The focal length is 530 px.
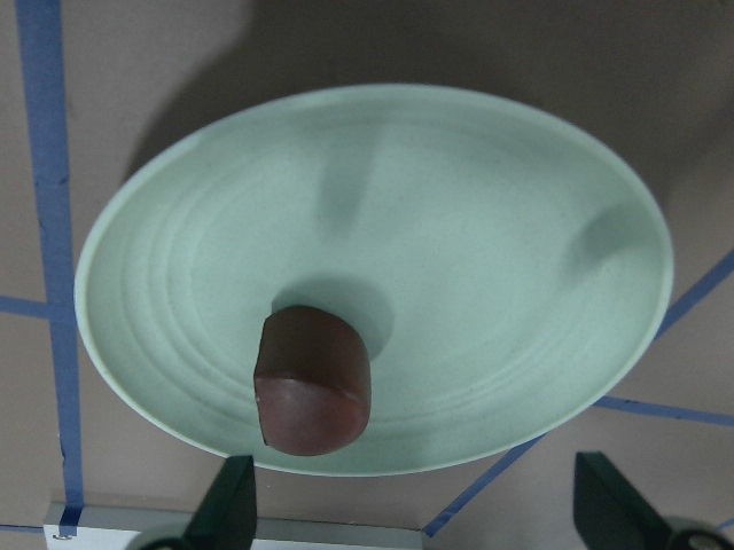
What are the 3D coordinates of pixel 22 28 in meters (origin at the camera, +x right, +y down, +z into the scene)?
(-0.086, -0.061, 0.130)

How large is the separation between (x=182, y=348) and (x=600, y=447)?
24.4 centimetres

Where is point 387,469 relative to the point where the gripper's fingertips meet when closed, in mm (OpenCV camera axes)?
(-5, 36, 95)

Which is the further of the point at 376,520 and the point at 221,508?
the point at 376,520

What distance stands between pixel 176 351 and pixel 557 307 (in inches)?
5.95

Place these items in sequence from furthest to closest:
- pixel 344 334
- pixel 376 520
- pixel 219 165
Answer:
pixel 376 520 → pixel 344 334 → pixel 219 165

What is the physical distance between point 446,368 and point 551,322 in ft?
0.163

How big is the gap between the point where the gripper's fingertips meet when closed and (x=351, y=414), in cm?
3.5

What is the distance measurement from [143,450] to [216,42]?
230mm

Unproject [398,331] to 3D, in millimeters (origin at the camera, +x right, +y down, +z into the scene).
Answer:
(11, 24, 216)

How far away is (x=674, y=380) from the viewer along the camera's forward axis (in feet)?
0.866

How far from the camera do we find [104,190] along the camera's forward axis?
0.541ft

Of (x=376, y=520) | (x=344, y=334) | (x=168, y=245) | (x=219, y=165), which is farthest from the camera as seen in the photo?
(x=376, y=520)

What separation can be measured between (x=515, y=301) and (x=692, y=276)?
72mm

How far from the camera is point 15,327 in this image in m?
0.208

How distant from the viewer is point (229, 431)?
0.768 feet

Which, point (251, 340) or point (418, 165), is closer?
point (418, 165)

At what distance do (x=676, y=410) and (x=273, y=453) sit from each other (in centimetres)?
21.4

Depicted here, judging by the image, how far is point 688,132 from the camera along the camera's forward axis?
0.162 metres

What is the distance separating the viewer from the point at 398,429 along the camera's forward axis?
258mm

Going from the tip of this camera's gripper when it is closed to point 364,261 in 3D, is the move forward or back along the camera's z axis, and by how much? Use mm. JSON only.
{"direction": "forward", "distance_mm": 27}

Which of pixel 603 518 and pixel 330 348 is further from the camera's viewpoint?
pixel 330 348

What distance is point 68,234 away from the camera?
17.6 cm

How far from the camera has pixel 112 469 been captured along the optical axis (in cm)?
29.7

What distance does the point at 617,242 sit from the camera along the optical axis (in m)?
0.174

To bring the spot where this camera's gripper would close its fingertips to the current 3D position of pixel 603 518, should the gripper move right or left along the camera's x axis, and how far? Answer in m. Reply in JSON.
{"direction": "right", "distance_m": 0.044}

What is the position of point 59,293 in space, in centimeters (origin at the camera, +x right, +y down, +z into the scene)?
(-11.6, 0.7, 19.6)
